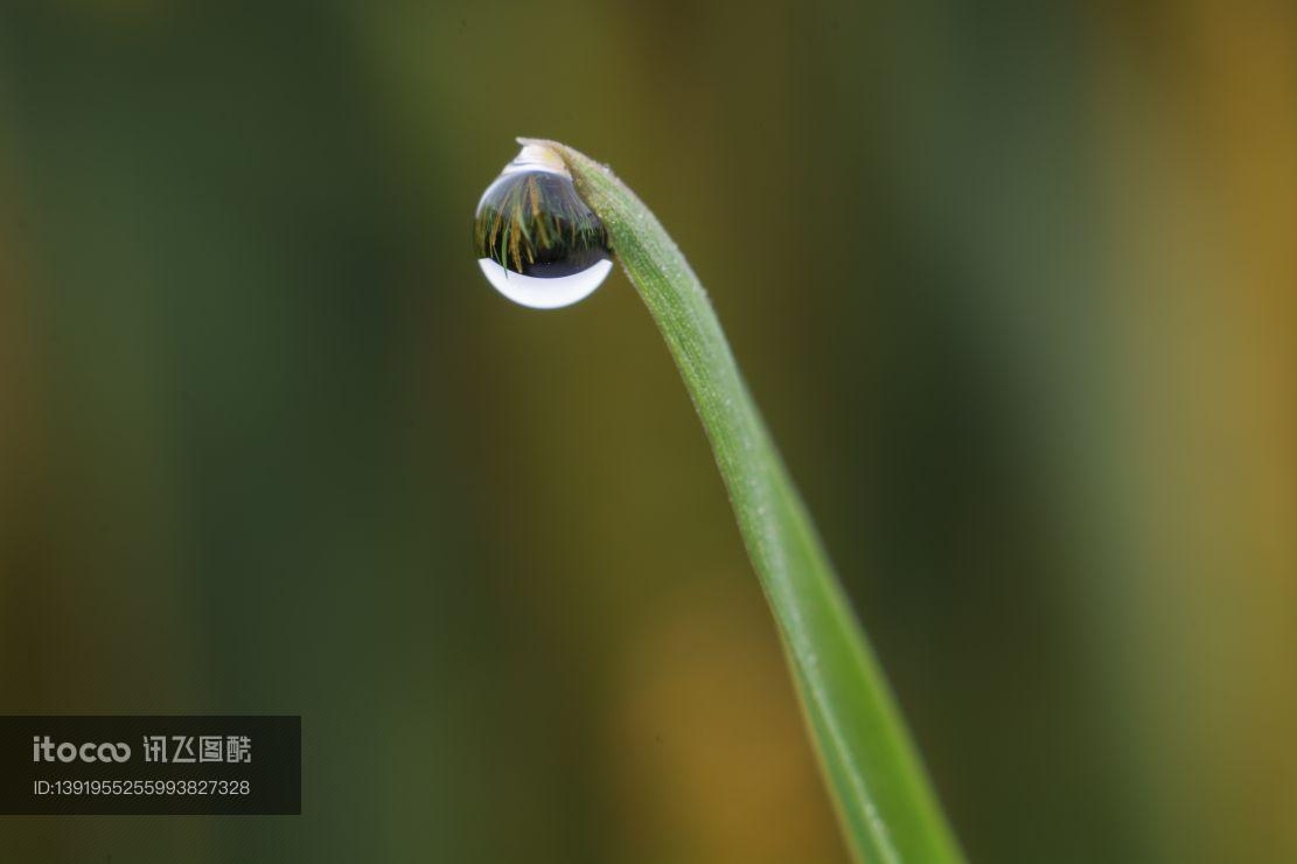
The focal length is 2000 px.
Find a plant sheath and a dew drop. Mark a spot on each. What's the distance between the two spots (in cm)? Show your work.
Plant sheath: at (783, 551), depth ≈ 3.1 cm
Dew drop: at (539, 234), depth ≈ 3.9 cm
Difference across the image ≈ 0.7 cm
Depth difference = 3.9 - 3.1 = 0.8 cm
Straight-line distance = √(difference across the image² + depth difference²) = √(0.7² + 0.8²) = 1.1 cm
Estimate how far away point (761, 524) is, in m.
0.031
